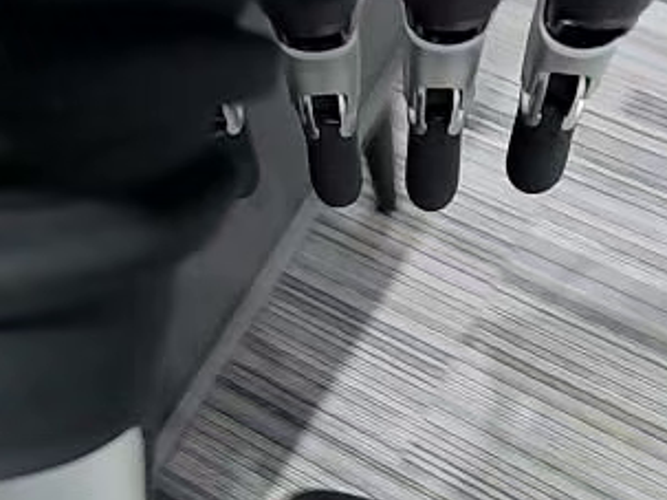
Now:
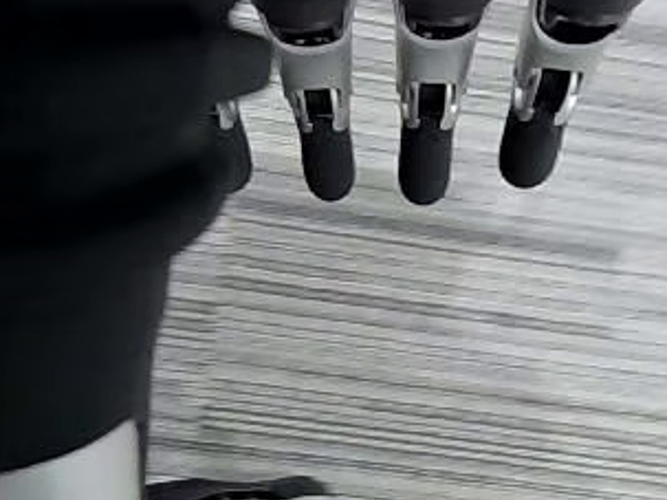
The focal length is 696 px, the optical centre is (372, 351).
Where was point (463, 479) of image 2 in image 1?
out of view
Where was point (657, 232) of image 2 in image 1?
out of view
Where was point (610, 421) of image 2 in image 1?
out of view
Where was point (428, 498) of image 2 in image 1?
out of view
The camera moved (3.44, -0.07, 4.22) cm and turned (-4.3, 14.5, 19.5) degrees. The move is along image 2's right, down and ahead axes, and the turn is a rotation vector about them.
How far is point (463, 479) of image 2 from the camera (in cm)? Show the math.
Match in image 1: out of view, so can't triangulate
Depth by eye ≈ 53.8 cm
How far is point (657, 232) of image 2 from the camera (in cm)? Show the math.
Match in image 1: out of view, so can't triangulate
Depth by eye ≈ 58.3 cm
